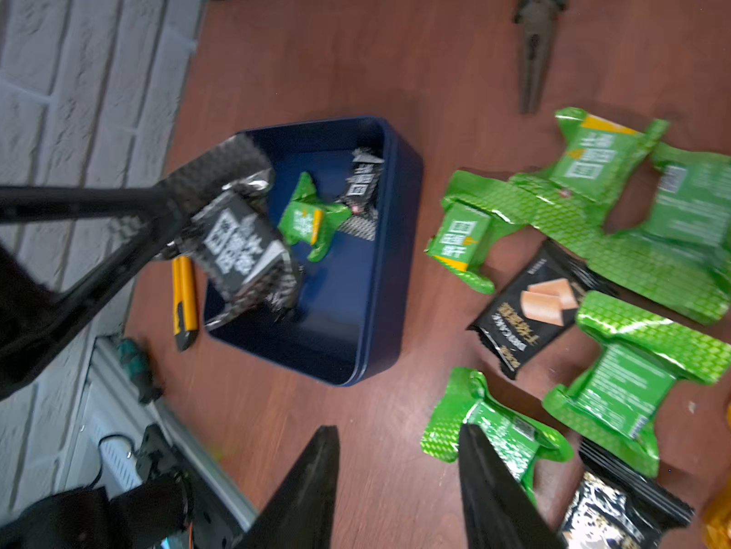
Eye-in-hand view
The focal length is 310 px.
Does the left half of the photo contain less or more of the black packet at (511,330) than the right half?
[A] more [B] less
B

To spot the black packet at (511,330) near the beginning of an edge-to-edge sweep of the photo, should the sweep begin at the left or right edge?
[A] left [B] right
B

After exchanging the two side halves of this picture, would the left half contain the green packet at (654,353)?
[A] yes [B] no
A

